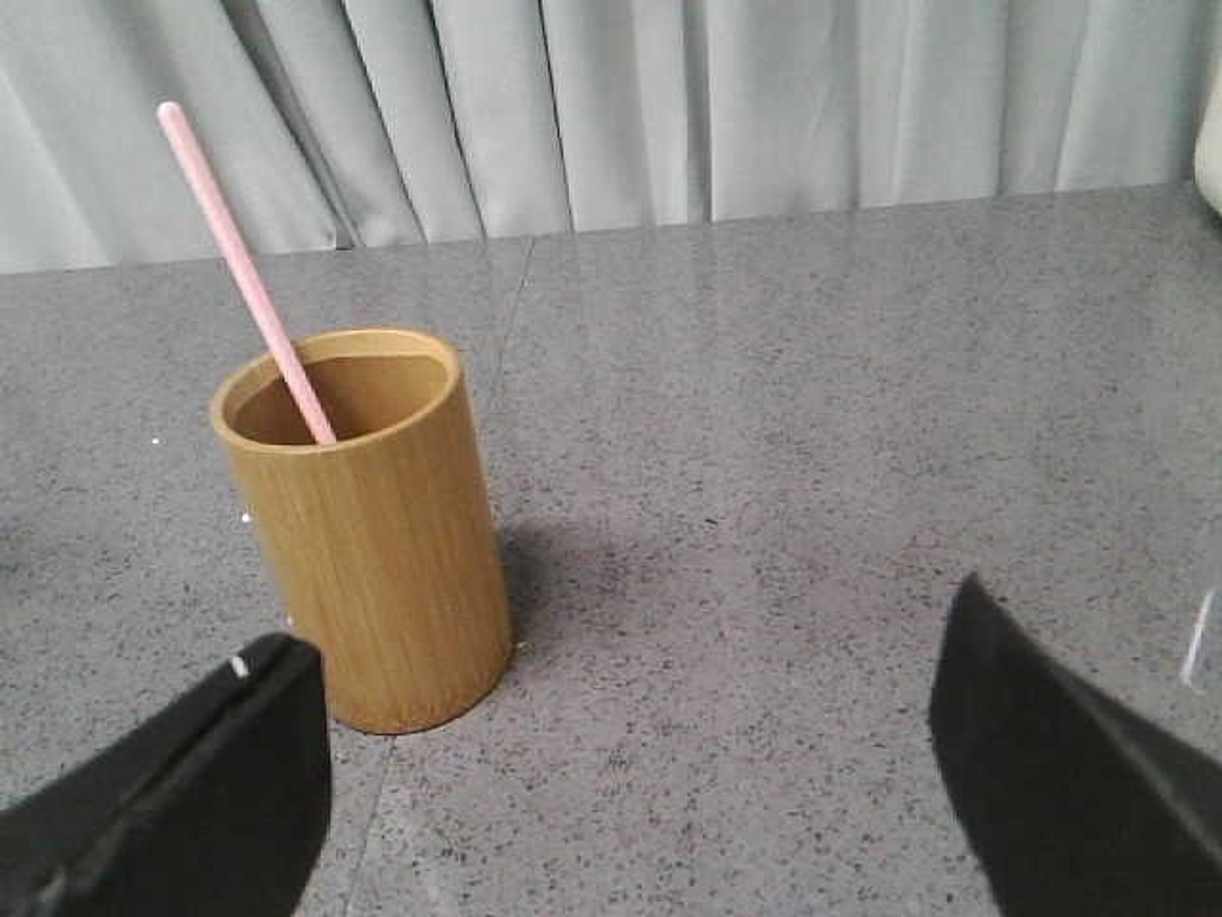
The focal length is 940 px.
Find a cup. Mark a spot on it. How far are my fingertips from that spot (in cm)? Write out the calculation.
Where the fingertips would meet: at (629, 694), depth ≈ 11.7 cm
Cup: at (375, 520), depth ≈ 29.9 cm
Ahead = object depth − fingertip depth = 29.9 − 11.7 = 18.2 cm
Right of the fingertips ≈ -7.6 cm
Down from the fingertips ≈ -0.5 cm
Distance = √(ahead² + right² + down²) = √(18.2² + (-7.6)² + (-0.5)²) = 19.7 cm
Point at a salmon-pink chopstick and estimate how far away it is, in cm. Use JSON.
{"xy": [172, 115], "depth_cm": 31.3}
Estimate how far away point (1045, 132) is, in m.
0.696
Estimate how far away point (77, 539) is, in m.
0.477
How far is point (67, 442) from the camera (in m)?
0.557
